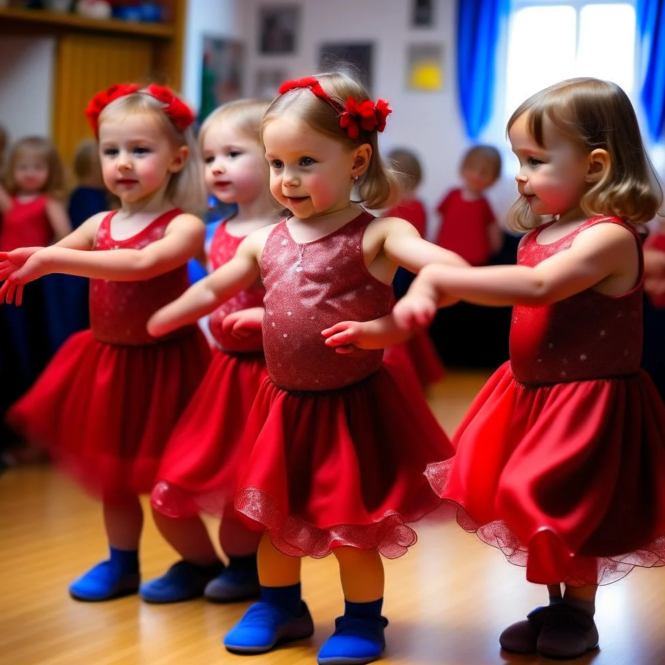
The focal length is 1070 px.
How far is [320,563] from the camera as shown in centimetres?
281

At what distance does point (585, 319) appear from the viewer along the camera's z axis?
2.01 m

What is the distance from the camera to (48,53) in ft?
20.8

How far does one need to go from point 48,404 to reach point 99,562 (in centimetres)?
46

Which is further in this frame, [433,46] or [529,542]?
[433,46]

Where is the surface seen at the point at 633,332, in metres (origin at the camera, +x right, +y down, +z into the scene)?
(0.57, 0.00, 2.05)

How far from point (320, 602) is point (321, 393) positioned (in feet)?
2.03

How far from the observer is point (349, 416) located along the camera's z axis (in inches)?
83.8

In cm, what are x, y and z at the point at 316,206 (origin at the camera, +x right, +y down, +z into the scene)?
(-3, -25, 212)

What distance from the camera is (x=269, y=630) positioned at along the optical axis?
2.18 meters

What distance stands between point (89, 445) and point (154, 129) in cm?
76

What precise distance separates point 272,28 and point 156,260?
6.10m

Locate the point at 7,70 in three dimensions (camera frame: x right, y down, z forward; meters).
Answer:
(-1.91, -1.54, 6.33)

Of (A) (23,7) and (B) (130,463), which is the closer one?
(B) (130,463)

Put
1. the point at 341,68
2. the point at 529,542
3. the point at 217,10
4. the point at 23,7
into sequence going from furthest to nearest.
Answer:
the point at 217,10, the point at 23,7, the point at 341,68, the point at 529,542

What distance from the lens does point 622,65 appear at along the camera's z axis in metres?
7.28

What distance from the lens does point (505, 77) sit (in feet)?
24.9

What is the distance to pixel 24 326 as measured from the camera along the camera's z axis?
4.25m

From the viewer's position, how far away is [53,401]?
260 centimetres

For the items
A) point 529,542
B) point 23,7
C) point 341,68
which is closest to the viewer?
point 529,542

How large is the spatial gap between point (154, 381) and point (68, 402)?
0.22 meters

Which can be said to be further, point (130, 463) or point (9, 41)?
point (9, 41)

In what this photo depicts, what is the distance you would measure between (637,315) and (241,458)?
87 centimetres
